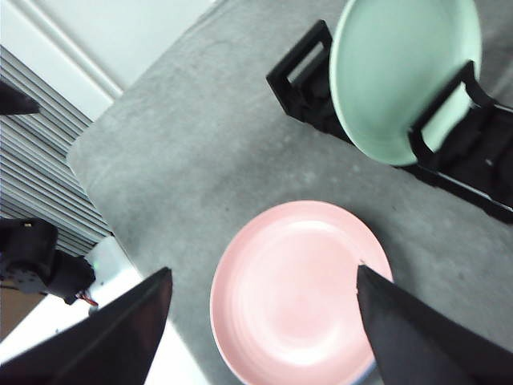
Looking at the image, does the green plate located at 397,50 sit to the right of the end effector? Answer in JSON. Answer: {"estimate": true}
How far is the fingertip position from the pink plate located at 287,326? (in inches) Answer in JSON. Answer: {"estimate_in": 11}
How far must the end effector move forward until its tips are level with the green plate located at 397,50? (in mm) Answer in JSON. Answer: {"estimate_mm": 299}
